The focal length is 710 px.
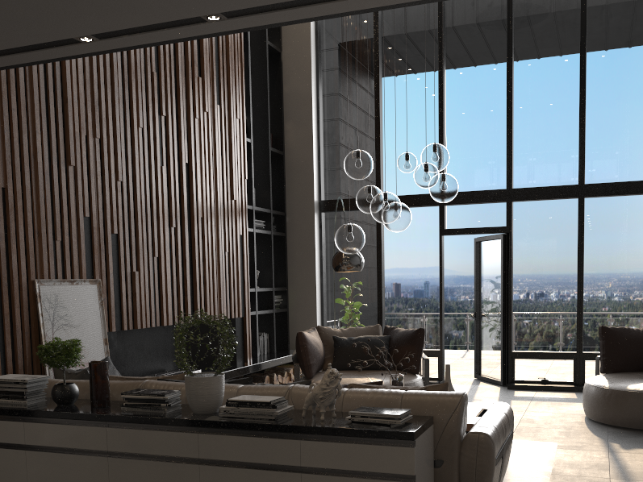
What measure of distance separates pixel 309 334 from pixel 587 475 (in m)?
3.44

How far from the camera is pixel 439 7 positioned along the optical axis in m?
9.43

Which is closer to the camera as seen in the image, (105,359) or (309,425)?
(309,425)

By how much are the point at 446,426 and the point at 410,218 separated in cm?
240

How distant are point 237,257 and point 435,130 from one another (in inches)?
126

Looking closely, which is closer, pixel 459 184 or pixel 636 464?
pixel 636 464

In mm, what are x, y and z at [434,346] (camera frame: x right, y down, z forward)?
(1512, 1402, 9322)

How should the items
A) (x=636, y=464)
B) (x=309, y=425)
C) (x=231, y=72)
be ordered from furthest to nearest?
(x=231, y=72), (x=636, y=464), (x=309, y=425)

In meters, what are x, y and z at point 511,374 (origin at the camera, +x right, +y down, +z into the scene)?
(2.44, 1.70, 8.86)

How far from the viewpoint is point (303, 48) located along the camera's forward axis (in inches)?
391

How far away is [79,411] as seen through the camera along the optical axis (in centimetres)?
388

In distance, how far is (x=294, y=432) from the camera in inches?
132

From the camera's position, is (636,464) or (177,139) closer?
(636,464)

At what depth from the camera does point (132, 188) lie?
21.3 feet

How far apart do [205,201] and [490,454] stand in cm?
487

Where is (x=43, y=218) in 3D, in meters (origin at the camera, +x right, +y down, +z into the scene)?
(-2.07, -0.16, 5.40)

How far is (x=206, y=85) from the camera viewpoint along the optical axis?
7734 mm

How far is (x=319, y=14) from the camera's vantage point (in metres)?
3.50

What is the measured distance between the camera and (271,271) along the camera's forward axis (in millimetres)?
9421

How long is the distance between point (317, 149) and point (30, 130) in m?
5.03

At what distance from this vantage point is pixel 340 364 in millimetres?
7679

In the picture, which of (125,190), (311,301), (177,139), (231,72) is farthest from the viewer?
(311,301)

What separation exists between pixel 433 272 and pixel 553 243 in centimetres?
155
